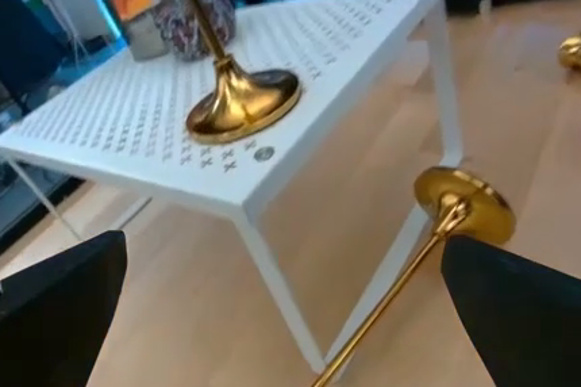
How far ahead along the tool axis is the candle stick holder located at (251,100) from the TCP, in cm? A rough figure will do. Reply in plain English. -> Along the gripper's pointing direction, the candle stick holder located at (251,100) lies ahead of the fingertips by 13 cm.
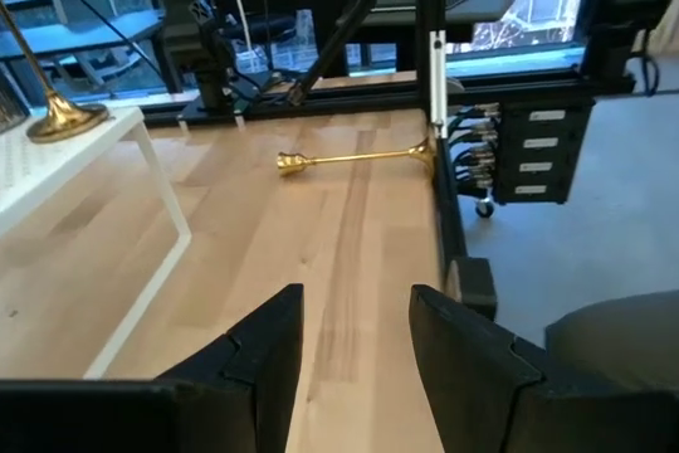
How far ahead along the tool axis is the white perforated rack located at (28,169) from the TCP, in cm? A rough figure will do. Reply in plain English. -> Along the gripper's pointing direction, the white perforated rack located at (28,169) lies ahead of the fingertips by 19 cm.
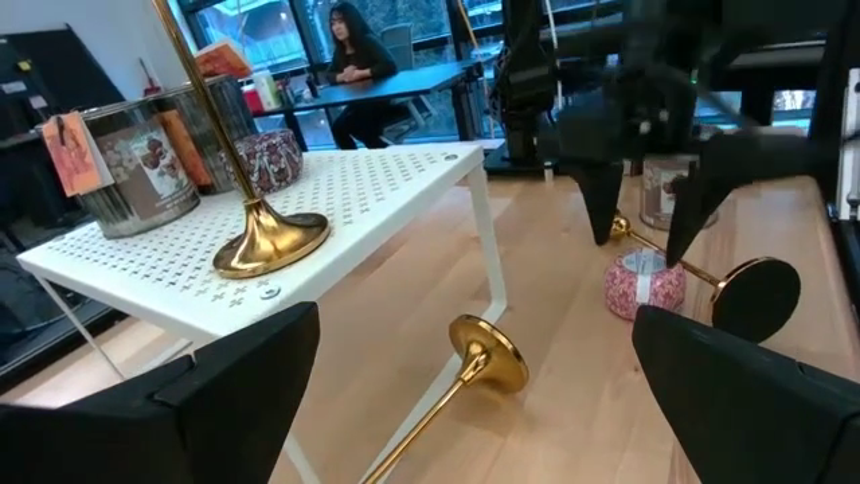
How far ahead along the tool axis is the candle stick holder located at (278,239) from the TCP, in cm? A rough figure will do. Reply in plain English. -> Along the gripper's pointing direction, the candle stick holder located at (278,239) lies ahead of the fingertips by 13 cm.
